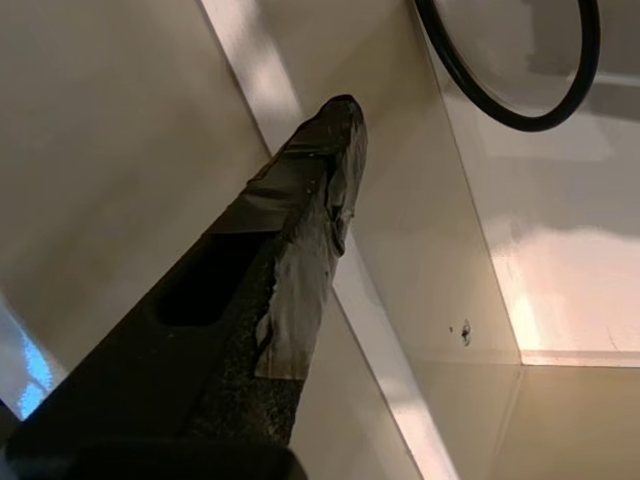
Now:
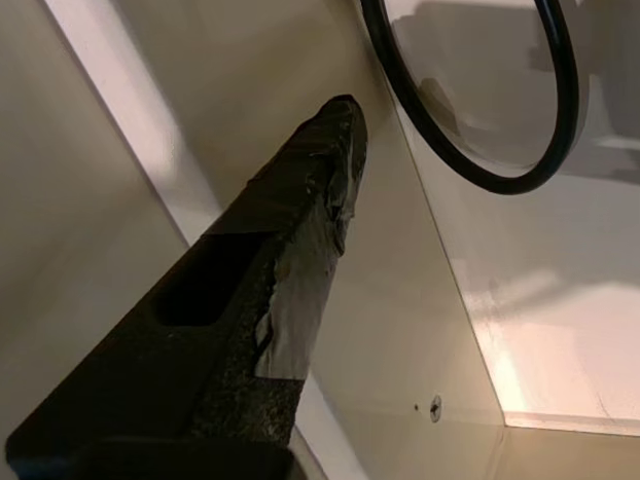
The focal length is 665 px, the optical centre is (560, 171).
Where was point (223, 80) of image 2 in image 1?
[304, 16]
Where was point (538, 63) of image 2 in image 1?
[559, 15]
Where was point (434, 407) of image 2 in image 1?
[465, 331]
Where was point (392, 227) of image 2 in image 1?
[428, 164]
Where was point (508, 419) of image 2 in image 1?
[522, 356]
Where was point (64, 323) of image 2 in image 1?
[185, 207]
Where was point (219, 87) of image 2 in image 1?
[301, 21]
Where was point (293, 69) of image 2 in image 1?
[354, 13]
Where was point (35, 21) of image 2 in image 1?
out of view
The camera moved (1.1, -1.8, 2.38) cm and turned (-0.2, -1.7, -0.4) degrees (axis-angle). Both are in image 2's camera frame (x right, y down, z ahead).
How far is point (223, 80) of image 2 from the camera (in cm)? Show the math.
Same point in image 1: (304, 16)
Lens distortion: small
With the camera's turn undone = (304, 16) rotated by (0.2, 1.7, 0.4) degrees = (327, 14)
Shift in x = 327 - 223 = 104 px
Pixels from centre = 327 - 560 = -233 px
Depth = (focal length * move right - pixels from centre * move ahead) / shift = (665 * 1.1 - (-233) * 2.38) / 104 = (731.5 - (-554.54)) / 104 = 1286.04 / 104 = 12.4 cm
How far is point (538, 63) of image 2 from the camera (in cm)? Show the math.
Same point in image 1: (559, 15)
Lens distortion: small
With the camera's turn undone = (559, 15) rotated by (0.2, 1.7, 0.4) degrees = (580, 13)
Shift in y = 13 - 63 = -50 px
Pixels from centre = 13 - 171 = -158 px
Depth = (focal length * move down - pixels from centre * move ahead) / shift = (665 * (-1.8) - (-158) * 2.38) / (-50) = (-1197 - (-376.04)) / (-50) = -820.96 / (-50) = 16.4 cm
